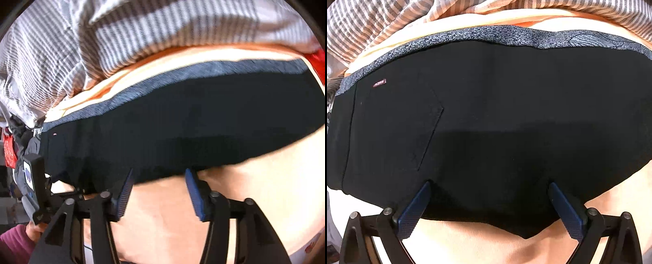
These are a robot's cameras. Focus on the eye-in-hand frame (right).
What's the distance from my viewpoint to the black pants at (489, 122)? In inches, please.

5.8 inches

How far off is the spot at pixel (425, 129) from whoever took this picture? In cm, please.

14.6 centimetres

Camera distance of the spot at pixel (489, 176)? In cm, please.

13.4 centimetres

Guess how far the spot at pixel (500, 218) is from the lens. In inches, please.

4.9 inches

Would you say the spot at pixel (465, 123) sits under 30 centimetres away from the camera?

yes

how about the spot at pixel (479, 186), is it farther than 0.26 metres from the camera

no

